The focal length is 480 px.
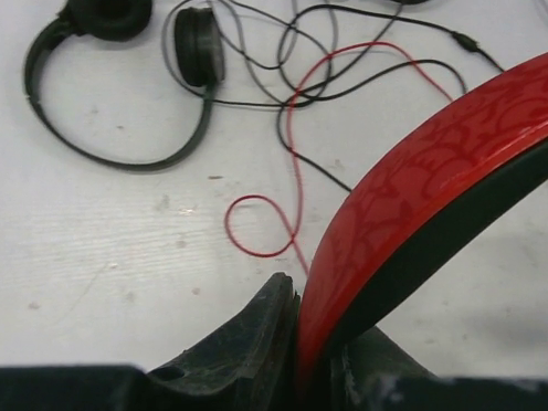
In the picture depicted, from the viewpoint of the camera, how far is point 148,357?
44.0 cm

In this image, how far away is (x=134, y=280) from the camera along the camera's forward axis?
0.45m

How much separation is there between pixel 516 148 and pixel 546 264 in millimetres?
532

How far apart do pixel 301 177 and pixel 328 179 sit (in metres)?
0.03

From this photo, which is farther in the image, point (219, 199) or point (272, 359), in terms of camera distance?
point (219, 199)

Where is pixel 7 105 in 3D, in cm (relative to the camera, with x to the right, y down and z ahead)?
(-23.5, -8.8, 45.7)

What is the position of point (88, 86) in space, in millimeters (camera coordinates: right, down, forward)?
(-169, -109, 471)

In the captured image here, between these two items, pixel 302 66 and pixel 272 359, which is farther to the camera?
pixel 302 66

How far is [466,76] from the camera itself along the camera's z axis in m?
0.54

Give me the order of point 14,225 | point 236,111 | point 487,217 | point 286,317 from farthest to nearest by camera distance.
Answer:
point 236,111, point 14,225, point 286,317, point 487,217

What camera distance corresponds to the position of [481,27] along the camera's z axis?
552mm

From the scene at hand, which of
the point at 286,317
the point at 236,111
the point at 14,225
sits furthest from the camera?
the point at 236,111

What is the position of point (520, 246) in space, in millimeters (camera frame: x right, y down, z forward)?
(283, 47, 516)

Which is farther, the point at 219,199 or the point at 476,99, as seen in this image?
the point at 219,199

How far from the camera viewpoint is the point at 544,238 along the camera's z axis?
20.59 inches

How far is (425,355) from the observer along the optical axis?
1.573 feet

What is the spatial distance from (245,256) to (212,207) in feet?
0.19

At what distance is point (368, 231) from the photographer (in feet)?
0.28

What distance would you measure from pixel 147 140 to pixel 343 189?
197 mm

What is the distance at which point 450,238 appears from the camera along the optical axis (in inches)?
3.11

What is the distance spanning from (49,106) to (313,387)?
0.45 meters

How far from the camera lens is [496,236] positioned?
51.3 centimetres

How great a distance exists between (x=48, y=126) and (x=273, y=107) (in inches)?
8.10
